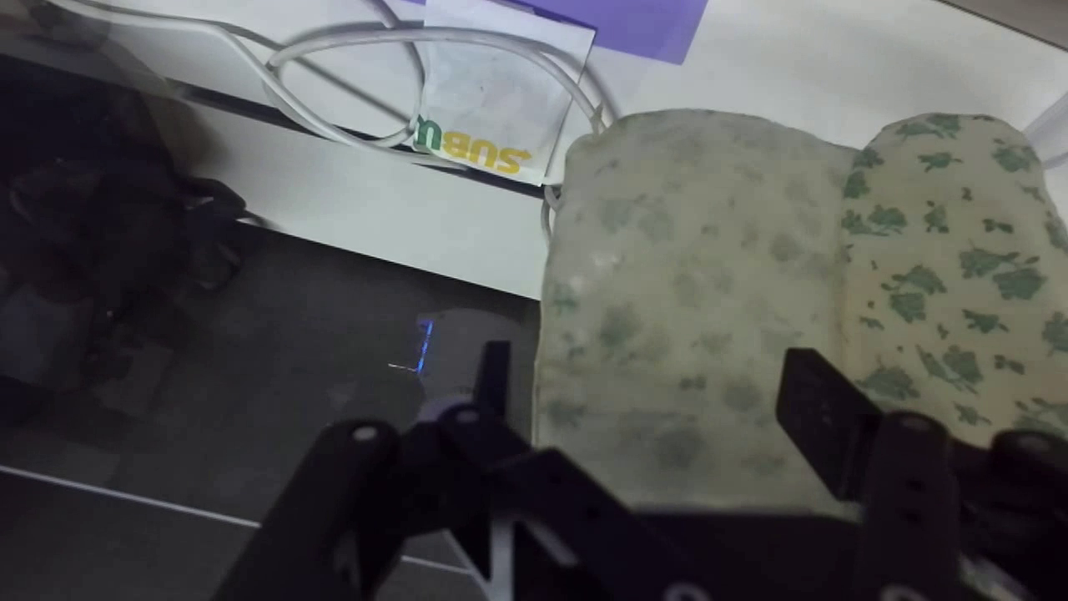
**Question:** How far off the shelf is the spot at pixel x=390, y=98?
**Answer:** Its height is 0.0 centimeters.

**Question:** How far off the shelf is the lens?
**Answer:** The camera is at 44.6 centimeters.

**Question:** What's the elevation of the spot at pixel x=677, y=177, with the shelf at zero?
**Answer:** Its height is 26.5 centimeters.

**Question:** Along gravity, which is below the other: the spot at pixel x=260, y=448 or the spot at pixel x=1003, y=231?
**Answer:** It's the spot at pixel x=260, y=448.

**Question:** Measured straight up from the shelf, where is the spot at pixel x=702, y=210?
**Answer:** It's 27.7 centimeters up.

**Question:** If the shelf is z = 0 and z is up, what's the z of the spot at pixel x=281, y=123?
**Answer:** It's 0.0 centimeters up.

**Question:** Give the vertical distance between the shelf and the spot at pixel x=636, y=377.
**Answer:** Its height is 34.0 centimeters.

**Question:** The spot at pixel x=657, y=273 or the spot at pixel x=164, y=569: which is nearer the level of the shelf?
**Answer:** It's the spot at pixel x=657, y=273.

